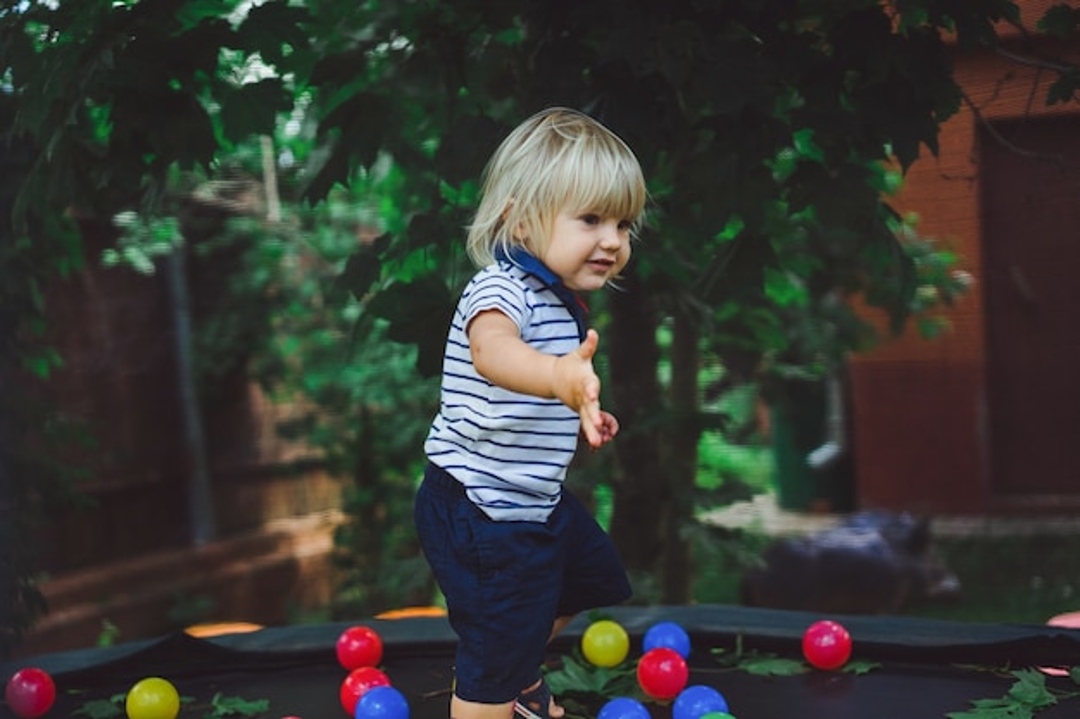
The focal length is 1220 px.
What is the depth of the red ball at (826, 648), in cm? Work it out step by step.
Opposite edges: (826, 619), (826, 671)
True size ≈ 9.1 cm
Apparent size = 671 − 619 = 52 px
Depth = focal length × true size ÷ apparent size = 1220 × 9.1 ÷ 52 = 213.5 cm
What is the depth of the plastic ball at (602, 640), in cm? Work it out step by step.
Opposite edges: (605, 619), (605, 668)
True size ≈ 8.9 cm
Apparent size = 668 − 619 = 49 px
Depth = focal length × true size ÷ apparent size = 1220 × 8.9 ÷ 49 = 221.6 cm
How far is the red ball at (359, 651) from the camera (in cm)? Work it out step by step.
Opposite edges: (335, 648), (383, 648)
True size ≈ 9.1 cm
Apparent size = 383 − 335 = 48 px
Depth = focal length × true size ÷ apparent size = 1220 × 9.1 ÷ 48 = 231.3 cm
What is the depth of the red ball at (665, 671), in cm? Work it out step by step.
Opposite edges: (662, 647), (662, 700)
True size ≈ 8.8 cm
Apparent size = 700 − 647 = 53 px
Depth = focal length × true size ÷ apparent size = 1220 × 8.8 ÷ 53 = 202.6 cm
